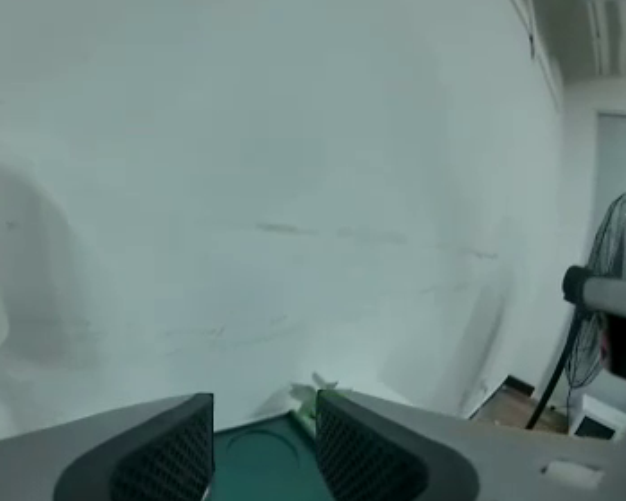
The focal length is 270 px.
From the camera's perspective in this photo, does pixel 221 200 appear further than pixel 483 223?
No

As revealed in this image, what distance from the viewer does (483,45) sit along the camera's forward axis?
0.641m

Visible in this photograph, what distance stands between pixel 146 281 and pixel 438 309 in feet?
2.351

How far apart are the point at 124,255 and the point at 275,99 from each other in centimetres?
26.6

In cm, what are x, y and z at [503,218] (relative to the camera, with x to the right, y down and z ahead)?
(69.4, -11.6, 90.7)

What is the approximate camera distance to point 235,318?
0.359 meters

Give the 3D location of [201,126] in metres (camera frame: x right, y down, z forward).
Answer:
(-0.123, -0.143, 0.274)

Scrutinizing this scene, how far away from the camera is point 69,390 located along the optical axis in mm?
235

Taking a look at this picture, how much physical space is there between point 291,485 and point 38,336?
0.331 meters

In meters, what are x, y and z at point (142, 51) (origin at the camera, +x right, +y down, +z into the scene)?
(-0.173, -0.216, 0.213)

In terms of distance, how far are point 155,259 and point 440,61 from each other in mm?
677

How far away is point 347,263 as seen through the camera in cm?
46.2

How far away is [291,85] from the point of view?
0.327 m

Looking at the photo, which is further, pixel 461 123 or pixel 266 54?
pixel 461 123

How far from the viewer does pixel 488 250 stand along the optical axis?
0.870m

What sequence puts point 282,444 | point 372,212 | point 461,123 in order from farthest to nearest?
point 461,123
point 372,212
point 282,444

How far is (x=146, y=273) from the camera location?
10.77 inches

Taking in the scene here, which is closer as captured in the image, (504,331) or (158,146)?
(158,146)

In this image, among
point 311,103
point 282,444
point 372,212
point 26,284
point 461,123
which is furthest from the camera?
point 461,123

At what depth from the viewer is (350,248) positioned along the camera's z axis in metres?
0.459

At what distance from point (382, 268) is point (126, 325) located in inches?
17.43

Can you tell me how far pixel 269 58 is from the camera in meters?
0.300

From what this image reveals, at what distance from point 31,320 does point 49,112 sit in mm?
229
